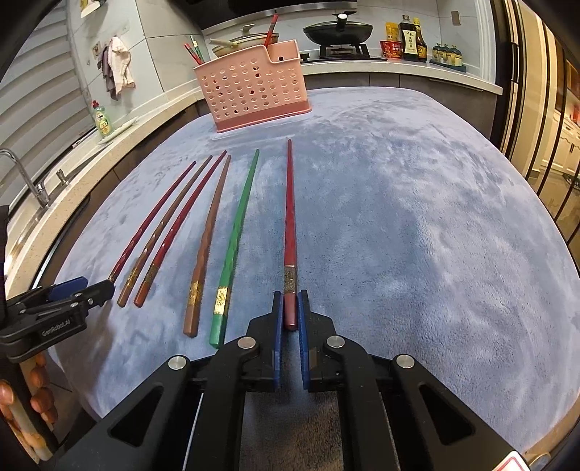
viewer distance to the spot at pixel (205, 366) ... 0.067 meters.
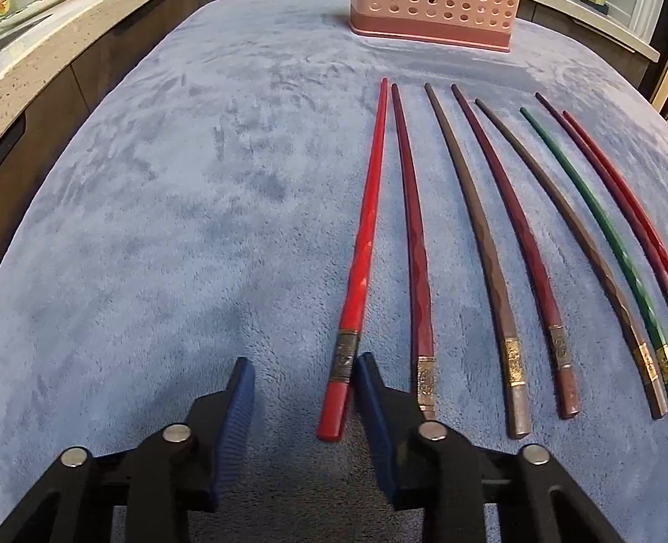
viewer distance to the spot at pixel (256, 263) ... 0.147 meters.
